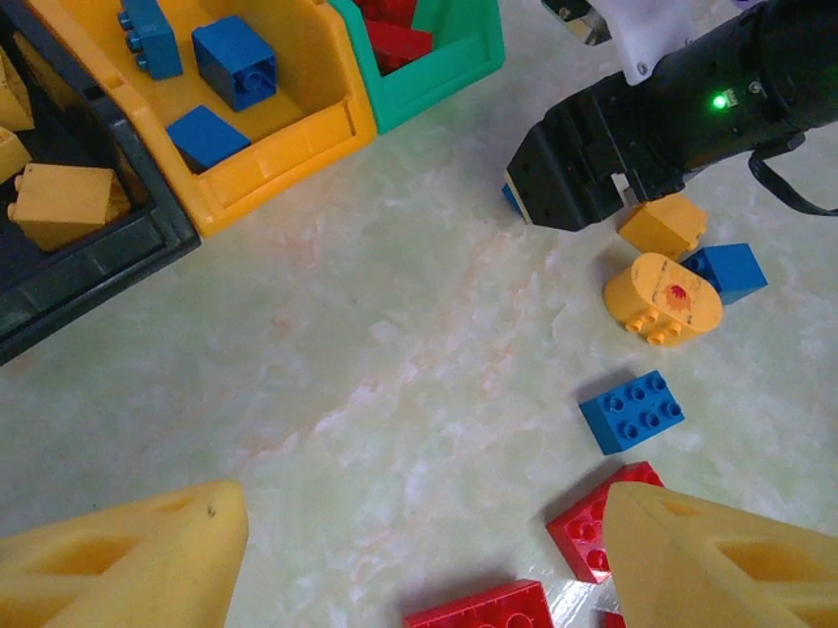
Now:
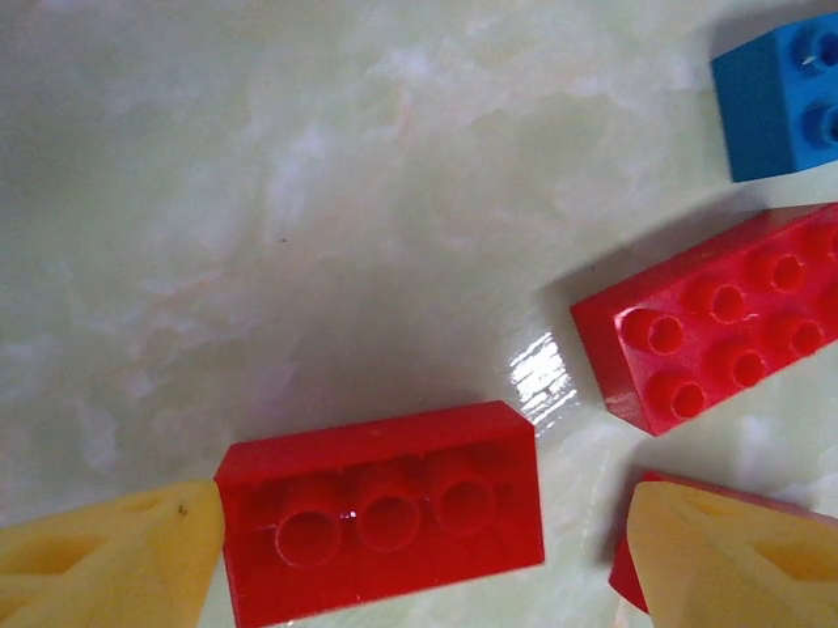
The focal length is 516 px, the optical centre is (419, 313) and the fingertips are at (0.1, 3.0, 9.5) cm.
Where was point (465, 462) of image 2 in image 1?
[515, 605]
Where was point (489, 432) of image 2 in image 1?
[522, 588]
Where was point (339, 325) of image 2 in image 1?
[442, 551]
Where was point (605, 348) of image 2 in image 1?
[565, 543]
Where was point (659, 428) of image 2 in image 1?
[598, 578]
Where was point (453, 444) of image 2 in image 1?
[508, 596]
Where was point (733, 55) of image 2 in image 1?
[586, 404]
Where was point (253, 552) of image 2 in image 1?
out of view
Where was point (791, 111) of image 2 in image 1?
[612, 427]
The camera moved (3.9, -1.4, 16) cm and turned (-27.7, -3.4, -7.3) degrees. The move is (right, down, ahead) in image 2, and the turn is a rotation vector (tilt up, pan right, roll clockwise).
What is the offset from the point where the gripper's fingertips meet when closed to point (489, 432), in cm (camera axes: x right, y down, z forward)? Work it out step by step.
In image 1: (522, 588)
Lens distortion: too large to triangulate
Depth by eye ≈ 10.6 cm
Right of the camera = (x − centre x) × depth ÷ focal length = (489 − 419) × 10.6 ÷ 516 = 1.4 cm
Down from the camera = (y − centre y) × depth ÷ focal length = (432 − 313) × 10.6 ÷ 516 = 2.4 cm
Offset = (right, down, depth) − fingertips = (1.4, 2.4, 10.6) − (0.1, 3.0, 9.5) = (1.3, -0.6, 1.1) cm
Between the fingers? maybe
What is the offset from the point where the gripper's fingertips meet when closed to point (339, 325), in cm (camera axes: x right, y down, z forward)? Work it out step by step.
In image 1: (442, 551)
Lens distortion: small
With the camera's turn undone = (442, 551) rotated by (27.7, 3.4, 7.3) degrees = (457, 290)
Disparity in x = 457 − 339 = 118 px
Pixels from centre = 457 − 419 = 38 px
Depth = (focal length × move right − pixels from centre × move ahead) ÷ disparity = (516 × 3.9 − 38 × 16) ÷ 118 = (2012.4 − 608) ÷ 118 = 1404.4 ÷ 118 = 11.9 cm
Right of the camera = (x − centre x) × depth ÷ focal length = (339 − 419) × 11.9 ÷ 516 = -1.8 cm
Down from the camera = (y − centre y) × depth ÷ focal length = (325 − 313) × 11.9 ÷ 516 = 0.3 cm
Offset = (right, down, depth) − fingertips = (-1.8, 0.3, 11.9) − (0.1, 3.0, 9.5) = (-1.9, -2.7, 2.4) cm
Between the fingers? no
